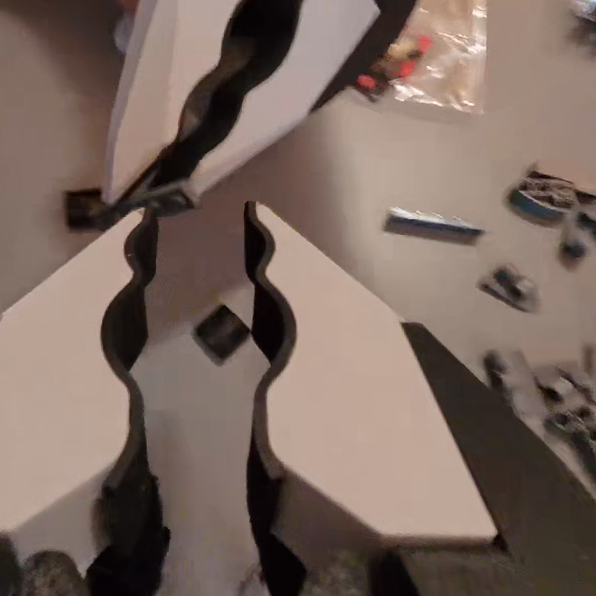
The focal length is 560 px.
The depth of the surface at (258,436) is 8 centimetres.
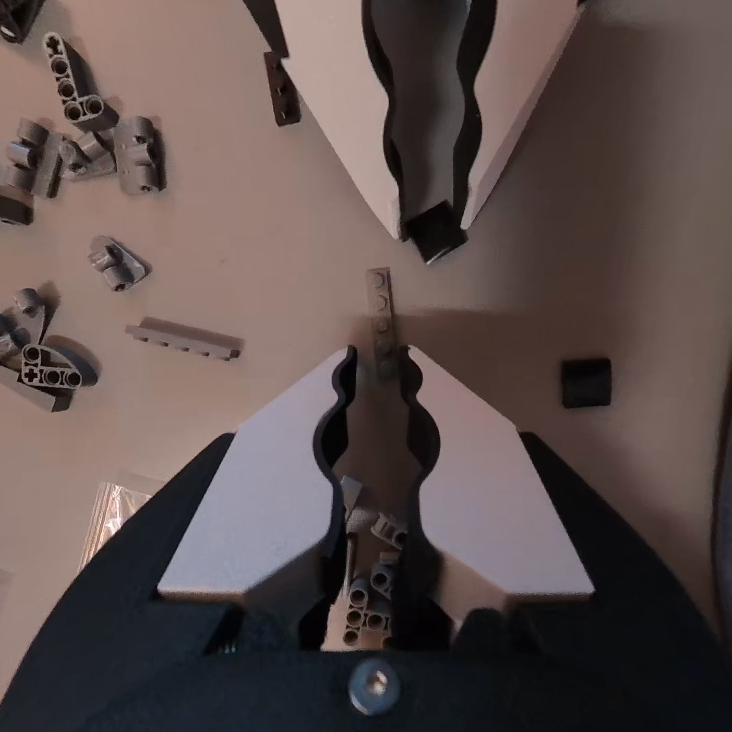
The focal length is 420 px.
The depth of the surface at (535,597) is 6 centimetres.
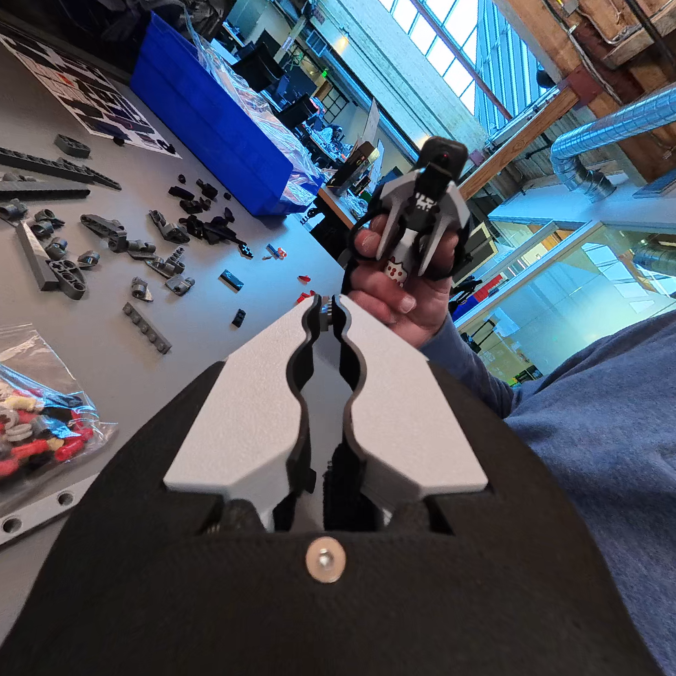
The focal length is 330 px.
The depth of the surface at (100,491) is 6 centimetres.
